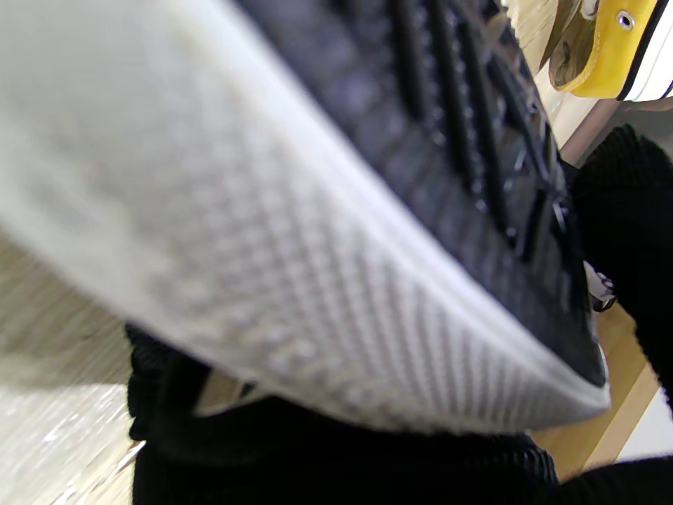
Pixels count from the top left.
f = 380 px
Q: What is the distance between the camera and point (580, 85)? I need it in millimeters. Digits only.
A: 196
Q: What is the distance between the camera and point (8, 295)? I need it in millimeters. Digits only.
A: 69
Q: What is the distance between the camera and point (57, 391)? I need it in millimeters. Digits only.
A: 90
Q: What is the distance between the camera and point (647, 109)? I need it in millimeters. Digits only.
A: 486
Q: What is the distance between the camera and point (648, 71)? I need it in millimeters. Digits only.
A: 171
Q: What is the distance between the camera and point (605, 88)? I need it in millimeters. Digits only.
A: 188
